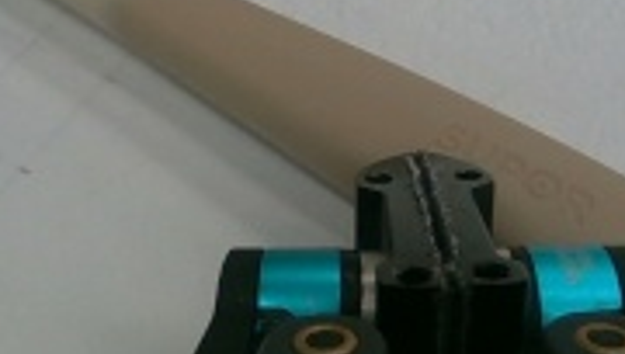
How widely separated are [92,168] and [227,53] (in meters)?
0.033

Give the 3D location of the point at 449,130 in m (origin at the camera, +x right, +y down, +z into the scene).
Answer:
(0.019, -0.006, 0.102)

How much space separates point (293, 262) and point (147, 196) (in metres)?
0.050

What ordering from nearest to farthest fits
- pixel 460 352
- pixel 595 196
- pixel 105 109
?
1. pixel 460 352
2. pixel 595 196
3. pixel 105 109

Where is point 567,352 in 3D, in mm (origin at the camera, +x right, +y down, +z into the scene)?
(23, 16, 66)

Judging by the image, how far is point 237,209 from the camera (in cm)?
12.3

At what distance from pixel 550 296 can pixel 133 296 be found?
0.065m

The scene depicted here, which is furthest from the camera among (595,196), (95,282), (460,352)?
(95,282)

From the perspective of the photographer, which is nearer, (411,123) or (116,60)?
(411,123)

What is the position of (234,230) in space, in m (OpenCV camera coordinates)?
(-0.012, 0.009, 0.121)

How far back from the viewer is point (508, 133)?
0.333ft

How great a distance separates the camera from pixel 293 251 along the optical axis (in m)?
0.085

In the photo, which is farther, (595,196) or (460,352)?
(595,196)

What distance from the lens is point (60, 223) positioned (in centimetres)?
12.6

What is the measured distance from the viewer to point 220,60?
12.2 cm

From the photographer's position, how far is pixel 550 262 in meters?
0.080

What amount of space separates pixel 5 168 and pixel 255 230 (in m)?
0.048

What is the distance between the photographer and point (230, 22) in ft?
0.415

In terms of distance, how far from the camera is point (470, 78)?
13.4 centimetres

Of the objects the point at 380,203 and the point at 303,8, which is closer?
the point at 380,203

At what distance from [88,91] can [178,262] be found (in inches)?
1.68

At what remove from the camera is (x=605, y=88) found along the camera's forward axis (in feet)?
0.424
